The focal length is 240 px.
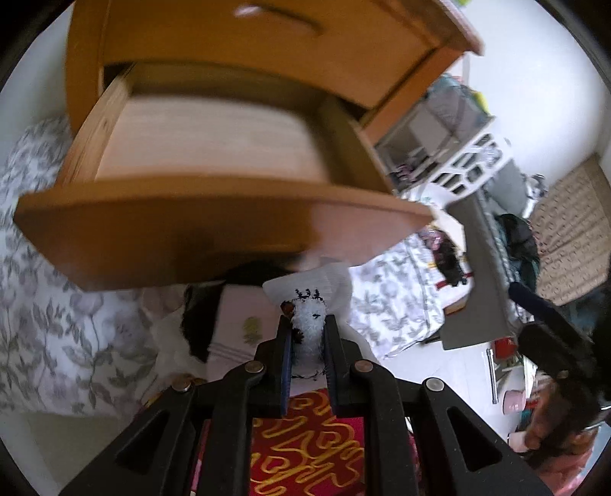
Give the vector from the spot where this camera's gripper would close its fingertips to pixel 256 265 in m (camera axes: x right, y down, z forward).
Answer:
(-0.045, -0.030, 0.087)

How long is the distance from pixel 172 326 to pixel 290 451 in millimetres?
192

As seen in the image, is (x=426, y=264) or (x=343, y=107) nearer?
(x=343, y=107)

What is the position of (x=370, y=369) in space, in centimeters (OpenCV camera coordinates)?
(2.3, 3.9, 7.5)

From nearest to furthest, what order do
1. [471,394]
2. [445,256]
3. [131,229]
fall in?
1. [131,229]
2. [445,256]
3. [471,394]

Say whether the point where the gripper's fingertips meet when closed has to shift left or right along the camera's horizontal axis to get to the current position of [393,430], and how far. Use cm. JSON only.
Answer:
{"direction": "right", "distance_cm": 2.4}

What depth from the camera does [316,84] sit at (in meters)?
0.234

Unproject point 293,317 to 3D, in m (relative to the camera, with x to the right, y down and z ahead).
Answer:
(-0.006, 0.028, 0.114)

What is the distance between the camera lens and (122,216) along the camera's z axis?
0.321 ft

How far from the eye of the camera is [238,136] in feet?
0.899

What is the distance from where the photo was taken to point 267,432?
0.156 meters

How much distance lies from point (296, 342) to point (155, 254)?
12.5 centimetres

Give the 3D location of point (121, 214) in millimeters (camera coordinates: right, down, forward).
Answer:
(-99, -25, 97)

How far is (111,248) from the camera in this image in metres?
0.120

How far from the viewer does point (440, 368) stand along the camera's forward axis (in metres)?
1.035

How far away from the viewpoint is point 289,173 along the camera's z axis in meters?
0.293

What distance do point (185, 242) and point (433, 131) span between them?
80.8 cm

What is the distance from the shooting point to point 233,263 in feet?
0.700

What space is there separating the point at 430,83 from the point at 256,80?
26.8 cm

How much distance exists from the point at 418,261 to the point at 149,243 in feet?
2.213

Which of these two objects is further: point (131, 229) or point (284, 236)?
point (284, 236)

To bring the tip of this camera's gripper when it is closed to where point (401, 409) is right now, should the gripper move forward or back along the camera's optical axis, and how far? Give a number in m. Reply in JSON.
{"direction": "back", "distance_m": 0.077}

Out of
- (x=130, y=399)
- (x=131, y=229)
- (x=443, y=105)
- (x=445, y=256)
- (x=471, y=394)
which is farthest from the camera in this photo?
(x=471, y=394)

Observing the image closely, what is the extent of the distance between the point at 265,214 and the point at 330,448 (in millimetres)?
203

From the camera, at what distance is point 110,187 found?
0.278 ft

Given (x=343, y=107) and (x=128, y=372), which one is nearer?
(x=128, y=372)

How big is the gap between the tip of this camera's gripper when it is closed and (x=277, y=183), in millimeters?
84
